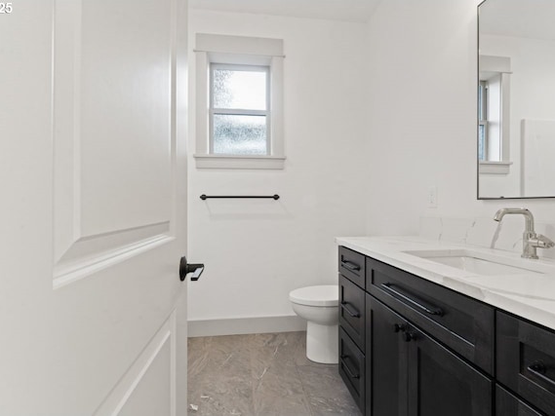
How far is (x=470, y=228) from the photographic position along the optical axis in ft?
5.00

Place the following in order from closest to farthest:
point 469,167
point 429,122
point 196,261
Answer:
point 469,167 < point 429,122 < point 196,261

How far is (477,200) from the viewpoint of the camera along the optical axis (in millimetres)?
1522

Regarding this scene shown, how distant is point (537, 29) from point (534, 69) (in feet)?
0.52

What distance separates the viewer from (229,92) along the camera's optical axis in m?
2.74

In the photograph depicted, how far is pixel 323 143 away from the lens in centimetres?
270

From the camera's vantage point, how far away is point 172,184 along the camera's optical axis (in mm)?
734

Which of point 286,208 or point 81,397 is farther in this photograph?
point 286,208

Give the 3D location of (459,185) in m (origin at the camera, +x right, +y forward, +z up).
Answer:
(0.95, 1.64, 0.12)

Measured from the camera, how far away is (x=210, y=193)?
2.58m

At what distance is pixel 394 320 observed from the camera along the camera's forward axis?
118 cm

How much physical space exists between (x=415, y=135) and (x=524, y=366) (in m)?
1.65

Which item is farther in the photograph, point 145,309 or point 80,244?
point 145,309

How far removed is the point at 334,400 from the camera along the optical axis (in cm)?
172

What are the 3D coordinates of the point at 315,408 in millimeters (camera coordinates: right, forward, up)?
(201, 1659, -1063)

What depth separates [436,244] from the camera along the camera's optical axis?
158 cm

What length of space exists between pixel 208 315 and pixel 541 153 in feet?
7.78

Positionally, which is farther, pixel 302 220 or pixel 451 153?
pixel 302 220

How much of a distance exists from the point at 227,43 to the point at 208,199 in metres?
1.28

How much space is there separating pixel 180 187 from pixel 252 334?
6.89 feet

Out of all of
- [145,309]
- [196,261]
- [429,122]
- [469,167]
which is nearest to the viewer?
[145,309]

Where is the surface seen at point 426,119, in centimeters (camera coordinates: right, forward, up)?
(91, 191, 54)

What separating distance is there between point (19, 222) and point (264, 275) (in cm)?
245
